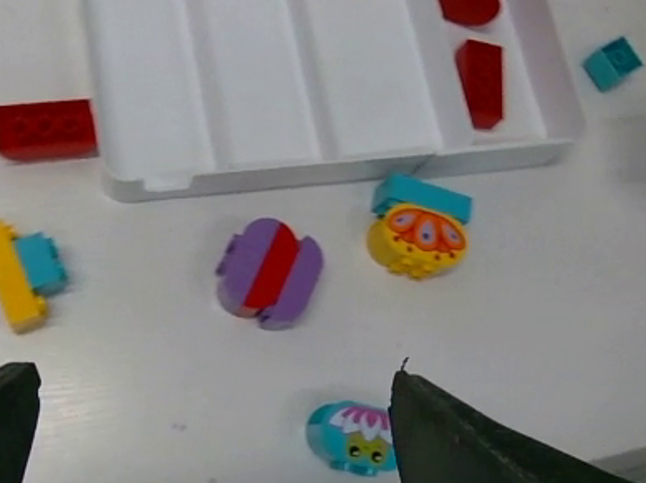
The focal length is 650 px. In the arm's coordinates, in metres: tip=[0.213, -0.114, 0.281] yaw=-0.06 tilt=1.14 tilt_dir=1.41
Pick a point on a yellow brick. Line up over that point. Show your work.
Yellow brick: at (25, 308)
Spot straight below the gripper: (128, 440)
Gap right in the picture: about -0.067 m
Gap up in the picture: about 0.073 m
Picture right, in the arm's axes = (cos(yaw), sin(yaw)) = (cos(-0.06), sin(-0.06)) = (0.998, -0.060)
Picture up, in the arm's axes = (-sin(yaw), cos(yaw)) = (0.060, 0.998)
Move = gap right * picture right + gap up * picture up = -0.067 * (0.998, -0.060) + 0.073 * (0.060, 0.998) = (-0.062, 0.077) m
Goal = tip + move = (0.213, -0.114) + (-0.062, 0.077) = (0.151, -0.037) m
Length of the move = sqrt((-0.062)^2 + 0.077^2) = 0.099 m
Lined up already (within 0.02 m)? 0.099 >= 0.02, so no
